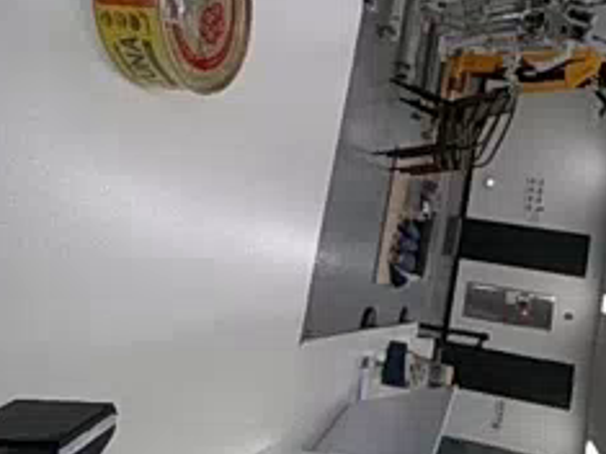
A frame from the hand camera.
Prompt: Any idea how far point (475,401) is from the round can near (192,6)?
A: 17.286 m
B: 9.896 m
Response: B

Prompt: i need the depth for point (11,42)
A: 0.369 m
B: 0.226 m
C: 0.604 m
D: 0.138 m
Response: B

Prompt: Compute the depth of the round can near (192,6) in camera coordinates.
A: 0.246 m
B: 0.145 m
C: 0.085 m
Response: A

